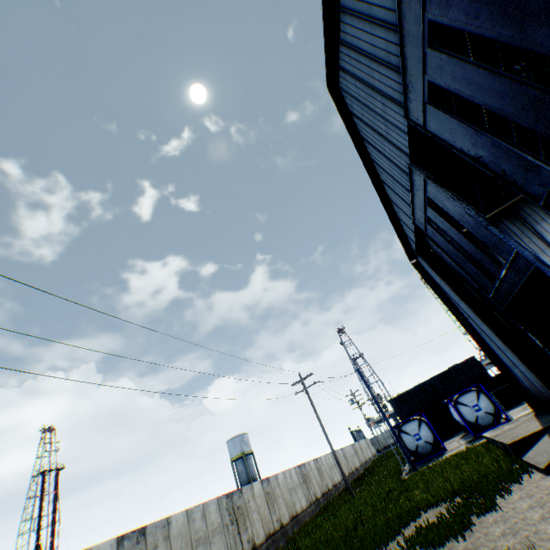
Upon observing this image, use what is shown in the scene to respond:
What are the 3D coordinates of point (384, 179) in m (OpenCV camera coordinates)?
(6.46, -5.65, 16.22)

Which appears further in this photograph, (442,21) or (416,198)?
(416,198)

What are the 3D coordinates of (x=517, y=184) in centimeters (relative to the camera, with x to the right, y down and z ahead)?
(653, -244, 739)

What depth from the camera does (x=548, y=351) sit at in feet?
36.1

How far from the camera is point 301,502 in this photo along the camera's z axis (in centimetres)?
2173

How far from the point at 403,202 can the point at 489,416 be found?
1866 centimetres

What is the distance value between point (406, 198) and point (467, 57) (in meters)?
8.17

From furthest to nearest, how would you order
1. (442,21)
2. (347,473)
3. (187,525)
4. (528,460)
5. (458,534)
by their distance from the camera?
(347,473)
(187,525)
(528,460)
(458,534)
(442,21)

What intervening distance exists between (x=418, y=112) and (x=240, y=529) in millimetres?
21561

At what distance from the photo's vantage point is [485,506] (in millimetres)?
8398

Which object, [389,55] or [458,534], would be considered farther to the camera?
[389,55]

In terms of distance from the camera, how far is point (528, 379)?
14945 millimetres

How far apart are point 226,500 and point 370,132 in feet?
70.5

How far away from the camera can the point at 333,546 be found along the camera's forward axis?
443 inches

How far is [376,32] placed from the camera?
9078mm

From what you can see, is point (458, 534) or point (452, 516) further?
point (452, 516)

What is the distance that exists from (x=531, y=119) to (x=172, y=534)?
61.6ft

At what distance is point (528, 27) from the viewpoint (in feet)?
16.5

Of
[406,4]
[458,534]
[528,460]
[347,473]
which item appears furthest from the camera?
[347,473]

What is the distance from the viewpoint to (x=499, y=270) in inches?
422

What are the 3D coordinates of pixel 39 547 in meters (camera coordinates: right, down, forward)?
(-47.27, 54.88, 55.31)

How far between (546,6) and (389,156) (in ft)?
30.8

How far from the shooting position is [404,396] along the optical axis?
36.4 meters
